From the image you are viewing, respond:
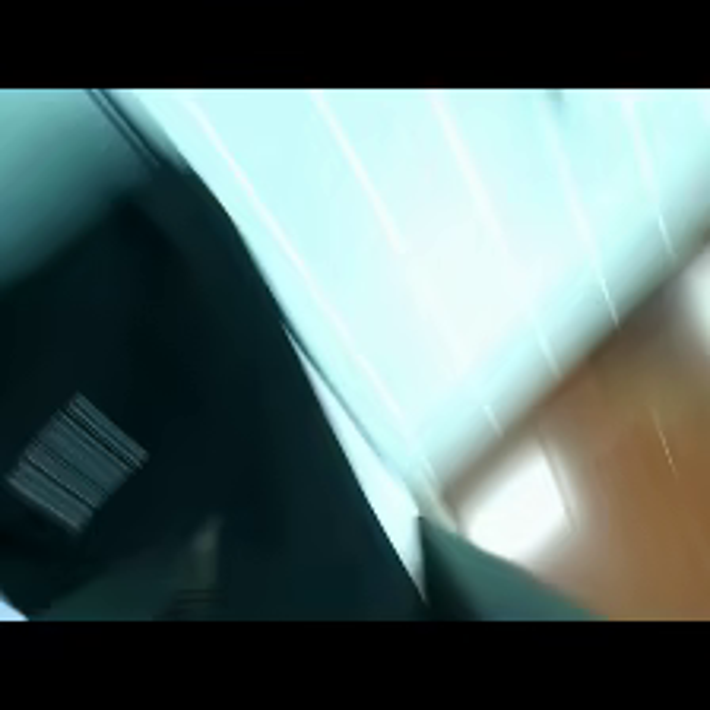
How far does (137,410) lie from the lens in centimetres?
33.8

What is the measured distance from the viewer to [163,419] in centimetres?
34.3

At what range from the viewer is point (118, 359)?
331mm

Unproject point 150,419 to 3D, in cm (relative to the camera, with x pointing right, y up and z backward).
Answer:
(-7.4, -1.2, -34.0)

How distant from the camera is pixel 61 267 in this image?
315 mm

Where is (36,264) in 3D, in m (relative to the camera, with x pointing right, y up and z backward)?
(-0.117, 0.056, -0.312)

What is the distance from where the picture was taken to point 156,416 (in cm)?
34.1

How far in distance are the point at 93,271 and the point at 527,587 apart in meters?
0.241

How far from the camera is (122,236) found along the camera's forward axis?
0.322 m

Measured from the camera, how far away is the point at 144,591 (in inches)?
5.64

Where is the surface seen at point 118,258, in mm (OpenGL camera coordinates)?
(-84, 61, -323)

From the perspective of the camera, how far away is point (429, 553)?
179 millimetres

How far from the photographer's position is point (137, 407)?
0.338 metres
